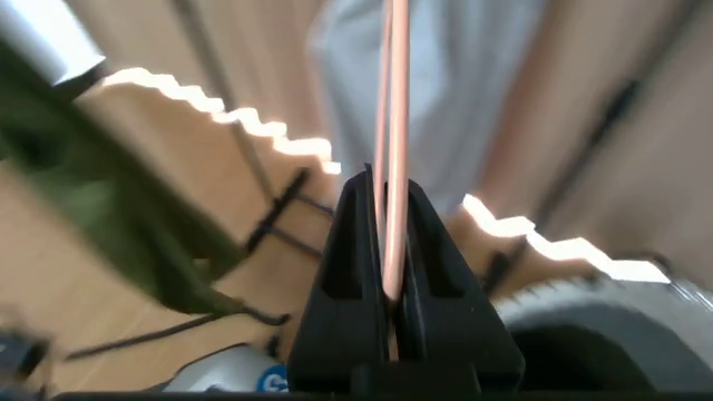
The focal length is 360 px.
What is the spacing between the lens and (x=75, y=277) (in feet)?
4.046

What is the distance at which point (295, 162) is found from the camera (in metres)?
1.253

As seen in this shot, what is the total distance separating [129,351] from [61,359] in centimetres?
21.8

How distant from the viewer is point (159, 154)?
1335 mm

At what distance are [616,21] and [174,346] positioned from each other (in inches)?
52.16

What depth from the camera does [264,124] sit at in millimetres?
1292

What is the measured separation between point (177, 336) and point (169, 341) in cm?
2.5

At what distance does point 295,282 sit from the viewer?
3.603 ft

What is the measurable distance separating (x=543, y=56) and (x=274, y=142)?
88.5cm

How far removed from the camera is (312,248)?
1115 millimetres

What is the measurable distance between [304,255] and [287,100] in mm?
482

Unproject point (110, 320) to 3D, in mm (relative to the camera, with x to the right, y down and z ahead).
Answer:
(-775, 385, 1147)

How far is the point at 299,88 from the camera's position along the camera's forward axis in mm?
1052

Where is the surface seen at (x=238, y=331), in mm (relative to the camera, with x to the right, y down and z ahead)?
(-345, 396, 1087)

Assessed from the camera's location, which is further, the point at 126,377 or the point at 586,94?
the point at 126,377

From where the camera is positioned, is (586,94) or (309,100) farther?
(309,100)

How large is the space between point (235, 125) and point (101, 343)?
0.825 metres

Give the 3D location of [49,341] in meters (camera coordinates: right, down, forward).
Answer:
(-0.961, 0.449, 1.134)

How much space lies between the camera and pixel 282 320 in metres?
1.072

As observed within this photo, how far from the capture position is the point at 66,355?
3.624 feet
